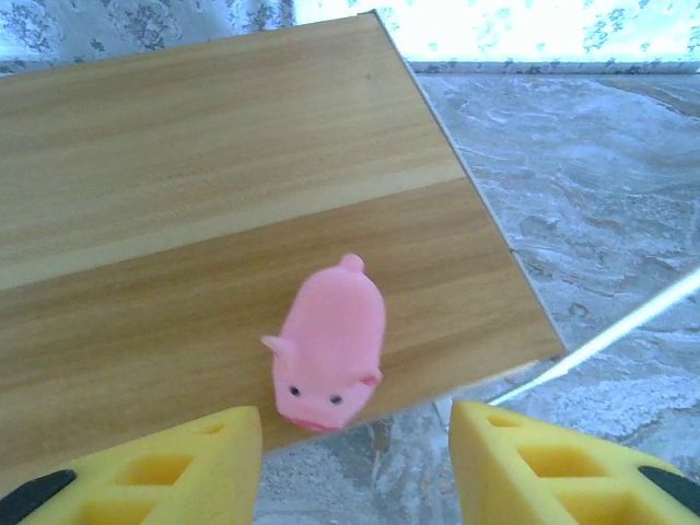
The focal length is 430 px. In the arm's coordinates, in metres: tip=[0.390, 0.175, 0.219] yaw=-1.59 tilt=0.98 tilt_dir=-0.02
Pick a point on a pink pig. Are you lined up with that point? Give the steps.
Pink pig: pixel (328, 350)
Where the gripper would land, going straight down: (356, 484)
Gap right in the picture ≈ -0.007 m
Gap up in the picture ≈ 0.021 m
Picture right, in the arm's axes = (cos(yaw), sin(yaw)) = (cos(-1.59), sin(-1.59)) = (-0.019, -1.000)
Picture up, in the arm's axes = (-sin(yaw), cos(yaw)) = (1.000, -0.019)
Move = gap right × picture right + gap up × picture up = -0.007 × (-0.019, -1.000) + 0.021 × (1.000, -0.019) = (0.021, 0.007) m
Target = tip + move = (0.390, 0.175) + (0.021, 0.007) = (0.411, 0.182) m
Distance to move = √(0.021² + 0.007²) = 0.022 m
Lined up (within 0.02 m)? 0.022 ≥ 0.02, so no
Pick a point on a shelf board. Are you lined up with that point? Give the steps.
Shelf board: pixel (219, 164)
Where the gripper would land, going straight down: (356, 484)
Gap right in the picture ≈ -0.056 m
Gap up in the picture ≈ 0.109 m
Picture right, in the arm's axes = (cos(yaw), sin(yaw)) = (cos(-1.59), sin(-1.59)) = (-0.019, -1.000)
Picture up, in the arm's axes = (-sin(yaw), cos(yaw)) = (1.000, -0.019)
Move = gap right × picture right + gap up × picture up = -0.056 × (-0.019, -1.000) + 0.109 × (1.000, -0.019) = (0.110, 0.054) m
Target = tip + move = (0.390, 0.175) + (0.110, 0.054) = (0.500, 0.229) m
Distance to move = √(0.110² + 0.054²) = 0.123 m
Lined up (within 0.02 m)? 0.123 ≥ 0.02, so no
